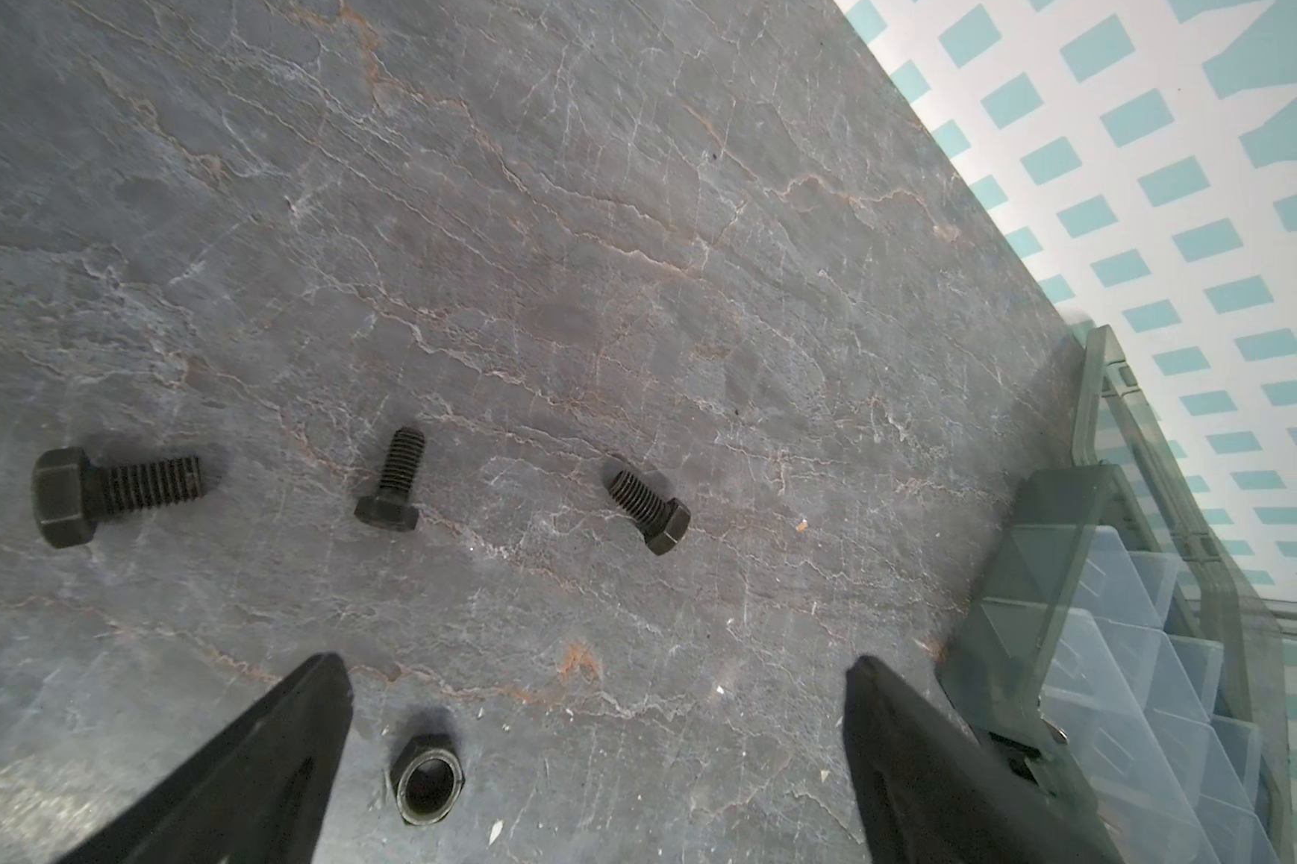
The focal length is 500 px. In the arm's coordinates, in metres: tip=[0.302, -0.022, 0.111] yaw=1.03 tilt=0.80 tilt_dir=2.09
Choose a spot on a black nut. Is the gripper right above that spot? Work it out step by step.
Black nut: at (424, 778)
Going straight down, the gripper lands at: (456, 606)
Offset right in the picture: about -0.009 m
Offset up in the picture: about -0.050 m
Picture right, in the arm's axes = (cos(yaw), sin(yaw)) = (cos(1.03), sin(1.03)) = (0.515, 0.857)
Picture up, in the arm's axes = (-sin(yaw), cos(yaw)) = (-0.857, 0.515)
Move = offset right * picture right + offset up * picture up = -0.009 * (0.515, 0.857) + (-0.050) * (-0.857, 0.515) = (0.038, -0.033) m
New position = tip + move = (0.302, -0.022) + (0.038, -0.033) = (0.340, -0.055) m
Distance to move = sqrt(0.038^2 + (-0.033)^2) = 0.050 m
Lined up (within 0.02 m)? 0.050 >= 0.02, so no
